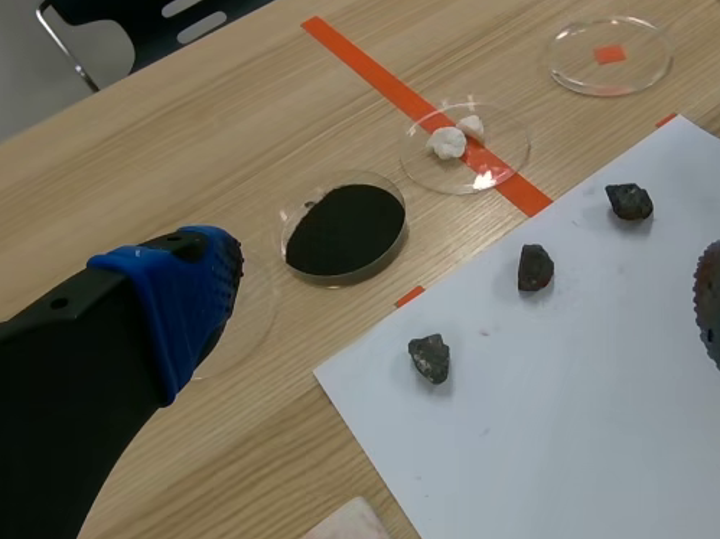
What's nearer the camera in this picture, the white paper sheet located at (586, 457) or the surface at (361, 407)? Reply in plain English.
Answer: For the white paper sheet located at (586, 457) versus the surface at (361, 407), closer to the camera is the white paper sheet located at (586, 457).
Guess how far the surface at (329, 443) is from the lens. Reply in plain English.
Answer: The surface at (329, 443) lies at roughly 29.8 centimetres from the camera.
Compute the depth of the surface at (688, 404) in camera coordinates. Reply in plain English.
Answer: The camera is separated from the surface at (688, 404) by 26.6 centimetres.
